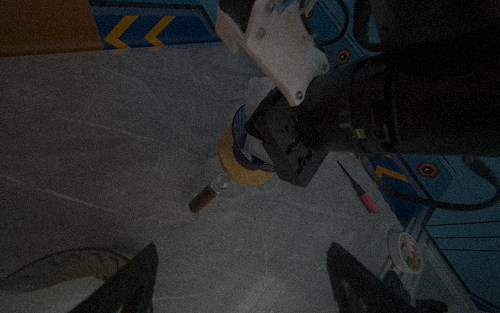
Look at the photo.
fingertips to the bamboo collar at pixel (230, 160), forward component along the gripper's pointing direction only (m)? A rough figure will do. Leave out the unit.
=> 0.16
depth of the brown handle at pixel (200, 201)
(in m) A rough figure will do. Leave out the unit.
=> 0.28
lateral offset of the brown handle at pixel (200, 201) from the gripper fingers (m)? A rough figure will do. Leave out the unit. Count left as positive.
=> 0.07
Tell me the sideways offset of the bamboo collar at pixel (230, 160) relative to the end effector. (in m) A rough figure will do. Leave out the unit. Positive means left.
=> 0.02
